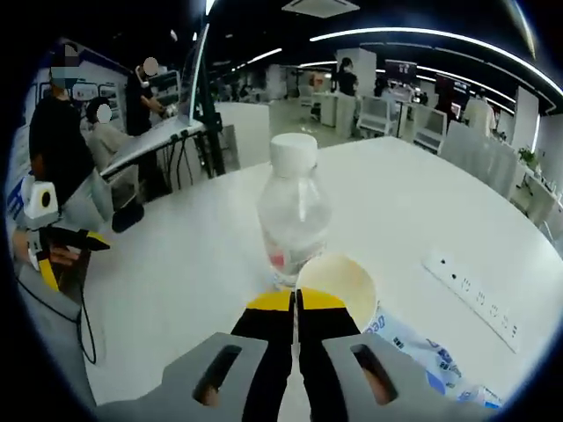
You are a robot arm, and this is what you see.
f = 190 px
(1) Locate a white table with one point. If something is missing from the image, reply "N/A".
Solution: (422, 202)
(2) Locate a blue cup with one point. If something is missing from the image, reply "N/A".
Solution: N/A
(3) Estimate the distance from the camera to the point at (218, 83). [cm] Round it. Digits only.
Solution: 373
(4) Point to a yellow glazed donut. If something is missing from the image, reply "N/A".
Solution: N/A
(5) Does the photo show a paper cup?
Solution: yes
